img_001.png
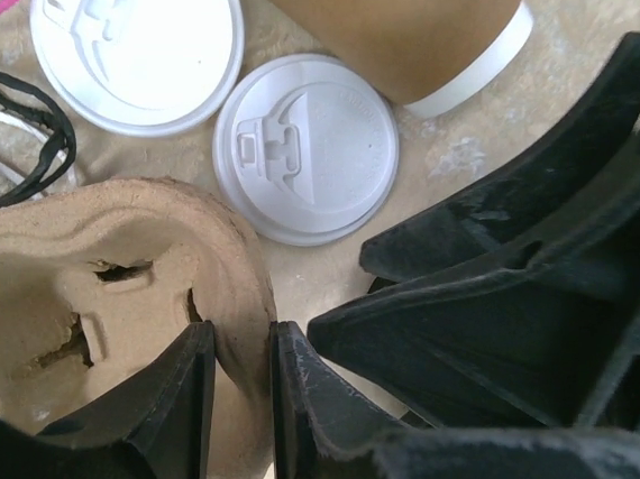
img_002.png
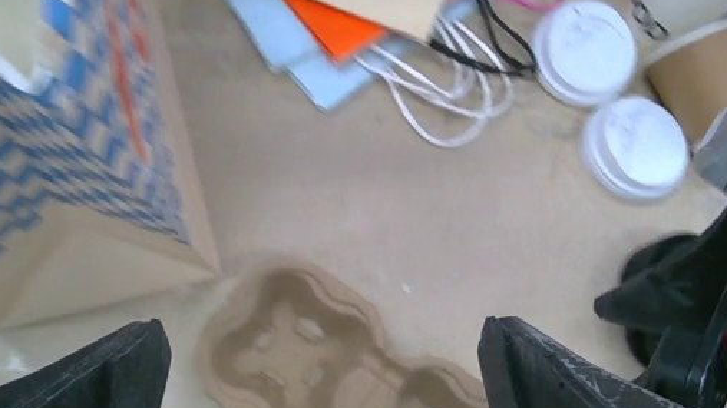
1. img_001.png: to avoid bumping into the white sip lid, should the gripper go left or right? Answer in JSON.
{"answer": "right"}
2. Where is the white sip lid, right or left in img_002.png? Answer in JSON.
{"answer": "right"}
